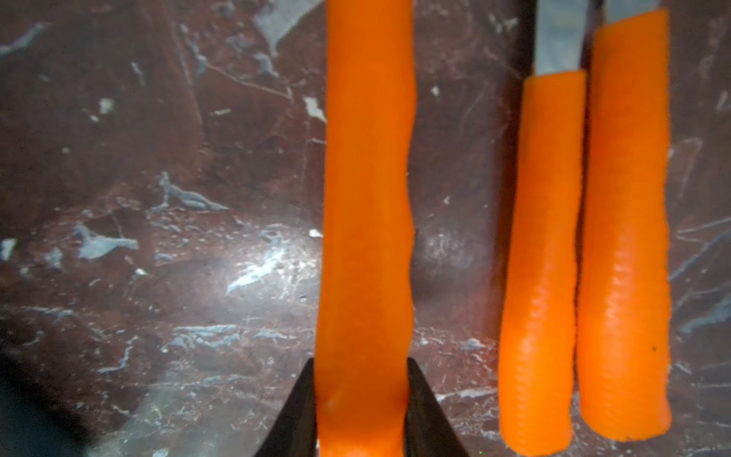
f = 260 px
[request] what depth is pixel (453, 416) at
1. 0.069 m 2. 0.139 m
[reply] 2
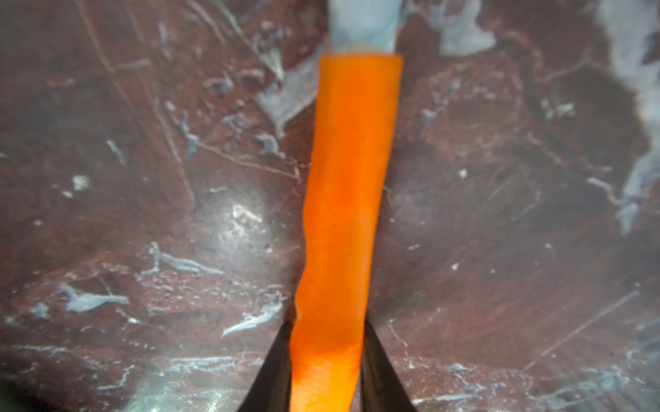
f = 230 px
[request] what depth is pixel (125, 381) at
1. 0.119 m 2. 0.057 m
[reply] 1
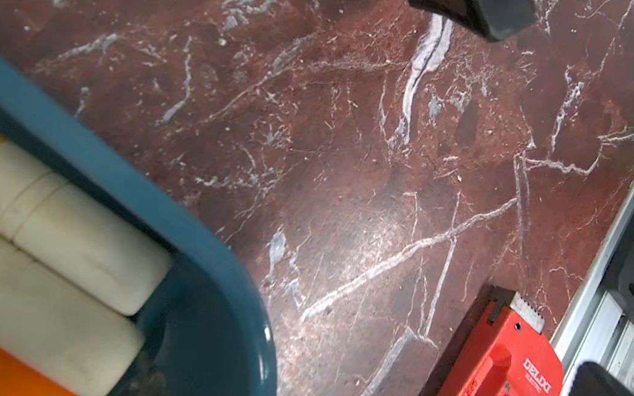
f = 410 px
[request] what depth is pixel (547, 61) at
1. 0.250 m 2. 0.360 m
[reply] 1
